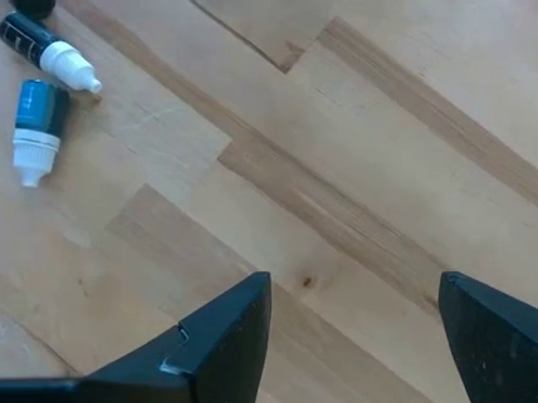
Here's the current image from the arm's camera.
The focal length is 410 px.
The estimated depth of the white cap seen at [35, 145] from the camera is 18 cm.
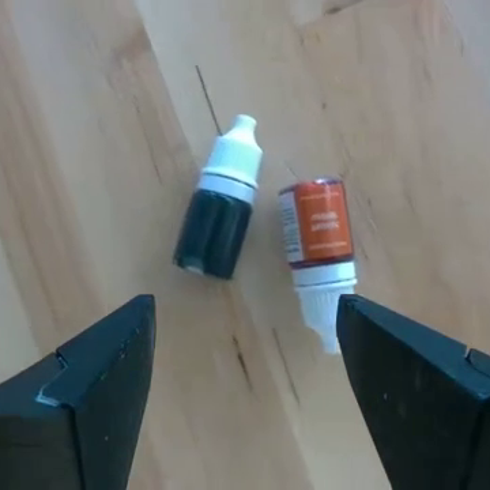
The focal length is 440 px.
The estimated depth of the blue-labelled bottle seen at [221, 204] from the camera is 13 cm.
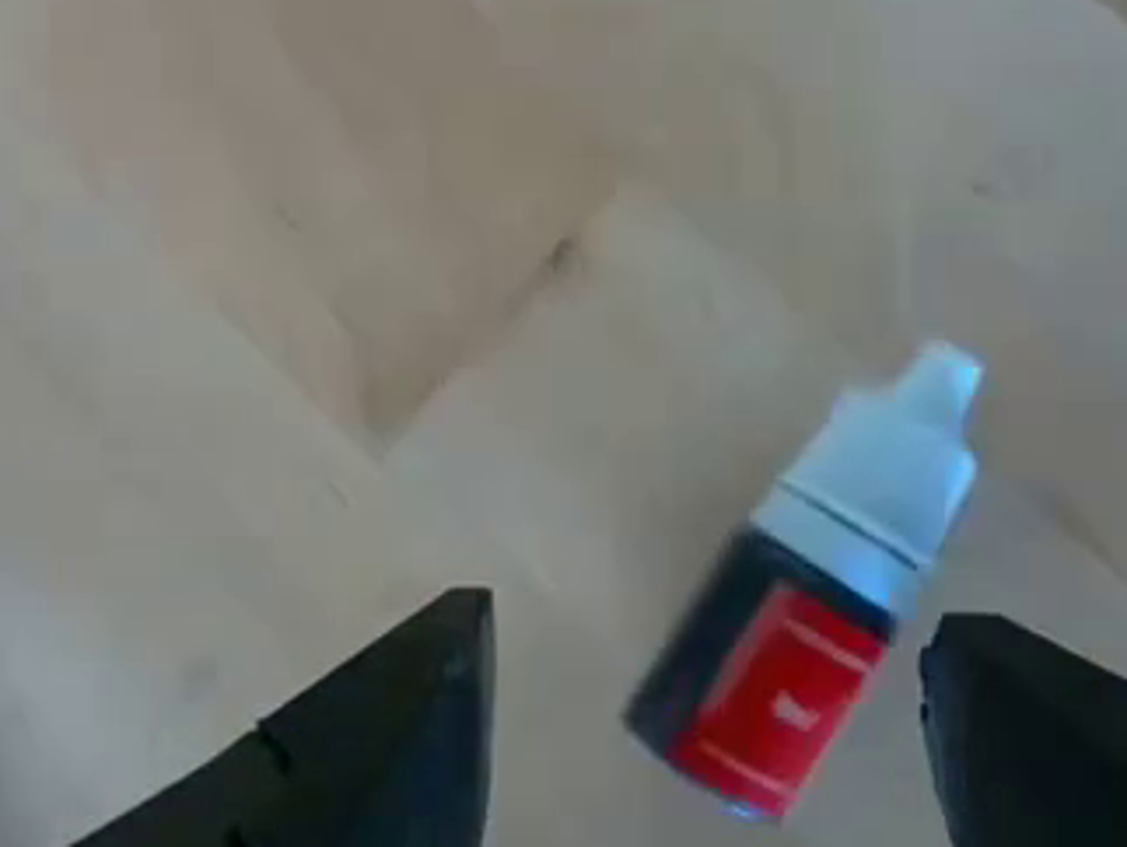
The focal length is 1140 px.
The estimated depth of the red-labelled bottle seen at [743, 698] from the camera is 10 cm.
